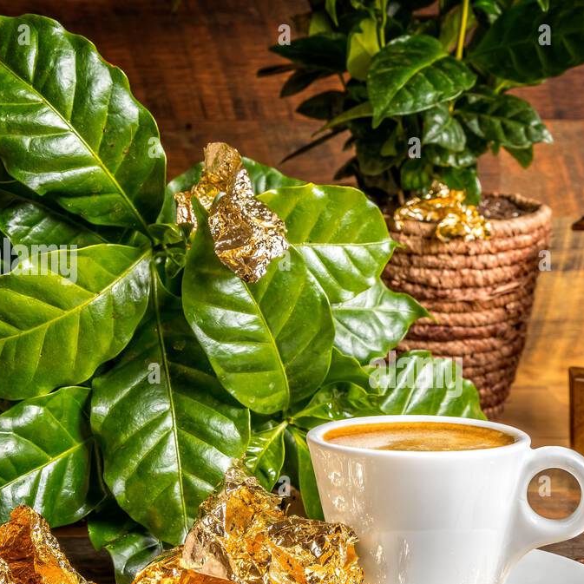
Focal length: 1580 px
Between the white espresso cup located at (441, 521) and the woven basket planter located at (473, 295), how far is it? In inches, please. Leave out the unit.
10.7

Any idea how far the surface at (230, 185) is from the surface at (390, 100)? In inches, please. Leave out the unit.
6.8

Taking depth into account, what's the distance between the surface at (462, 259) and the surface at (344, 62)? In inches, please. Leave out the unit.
4.3

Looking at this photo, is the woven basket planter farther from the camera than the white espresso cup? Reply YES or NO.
YES

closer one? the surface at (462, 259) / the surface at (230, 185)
surface at (230, 185)

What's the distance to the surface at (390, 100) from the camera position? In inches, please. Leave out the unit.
25.4

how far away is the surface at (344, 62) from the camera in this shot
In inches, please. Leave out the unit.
28.9

